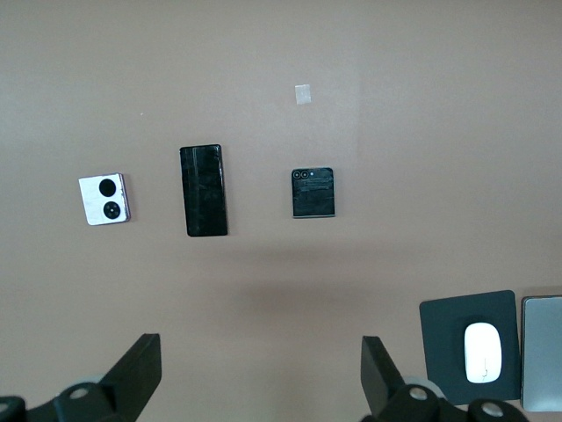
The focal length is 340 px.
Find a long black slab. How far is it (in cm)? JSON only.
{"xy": [205, 191], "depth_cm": 58.9}
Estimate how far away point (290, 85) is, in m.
0.561
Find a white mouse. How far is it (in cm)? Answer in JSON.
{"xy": [482, 352], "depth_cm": 57.7}
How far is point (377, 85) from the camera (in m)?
0.551
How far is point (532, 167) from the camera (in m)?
0.551
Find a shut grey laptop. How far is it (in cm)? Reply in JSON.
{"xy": [543, 352], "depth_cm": 58.2}
